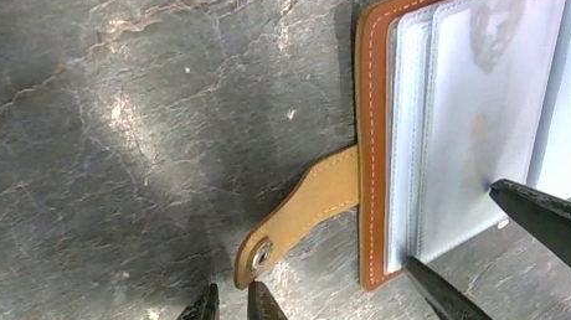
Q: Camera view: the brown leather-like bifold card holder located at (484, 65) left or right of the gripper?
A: Right!
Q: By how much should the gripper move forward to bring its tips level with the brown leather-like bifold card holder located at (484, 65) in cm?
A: About 5.6 cm, forward only.
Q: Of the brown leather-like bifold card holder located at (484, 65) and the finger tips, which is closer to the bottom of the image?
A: The finger tips are closer to the bottom edge than the brown leather-like bifold card holder located at (484, 65).
